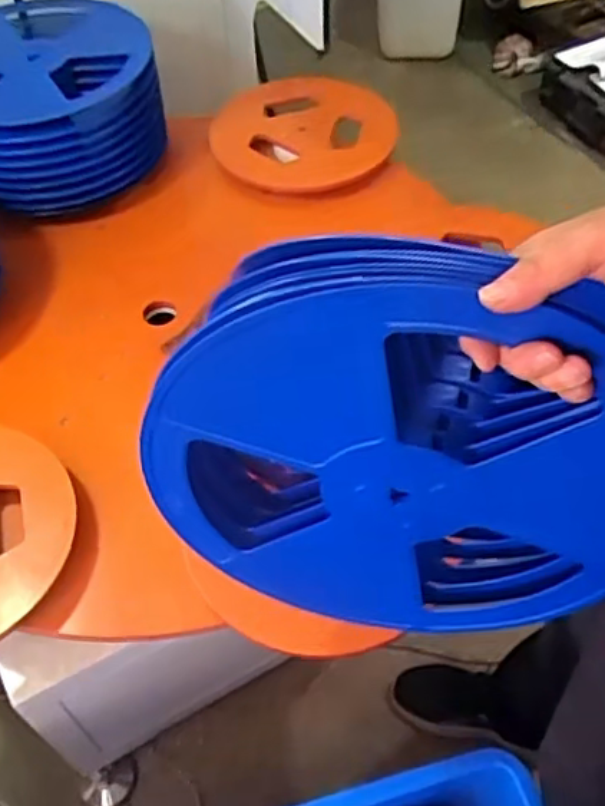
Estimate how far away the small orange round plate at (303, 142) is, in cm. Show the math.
Opposite edges: (208, 135), (398, 135)
True span ≈ 28.1 cm
Apparent span = 398 - 208 = 190 px
Focal length ≈ 800 px
Distance from the camera = focal length * true span / apparent span = 800 * 28.1 / 190 = 118.3 cm
